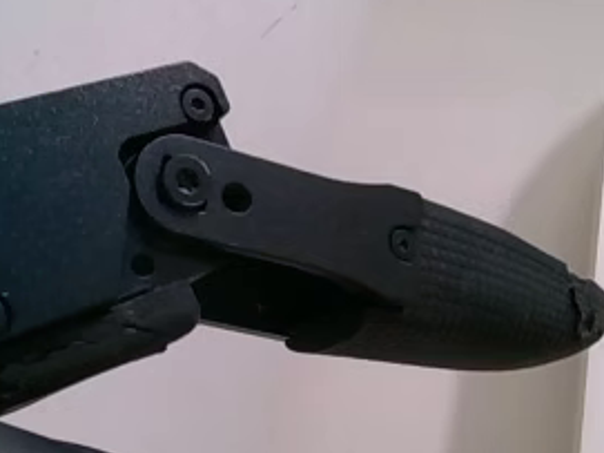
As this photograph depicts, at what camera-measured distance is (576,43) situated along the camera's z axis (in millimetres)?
831

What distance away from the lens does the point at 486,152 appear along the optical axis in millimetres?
793

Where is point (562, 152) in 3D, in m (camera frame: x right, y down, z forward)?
(0.221, -0.061, 0.771)

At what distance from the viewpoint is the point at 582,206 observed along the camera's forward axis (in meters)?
0.74

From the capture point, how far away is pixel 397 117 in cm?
84.5

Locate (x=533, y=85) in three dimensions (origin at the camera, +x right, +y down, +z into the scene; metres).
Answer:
(0.208, -0.125, 0.819)

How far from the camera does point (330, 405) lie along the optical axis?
0.67m

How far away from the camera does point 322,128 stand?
0.83 metres

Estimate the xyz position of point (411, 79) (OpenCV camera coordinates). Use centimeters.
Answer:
(10.3, -13.9, 86.5)

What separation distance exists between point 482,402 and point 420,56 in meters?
0.38

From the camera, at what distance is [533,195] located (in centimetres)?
75.6

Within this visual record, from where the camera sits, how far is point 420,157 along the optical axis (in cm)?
81.1

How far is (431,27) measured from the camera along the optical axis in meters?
0.89

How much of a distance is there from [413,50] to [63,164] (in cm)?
82.6
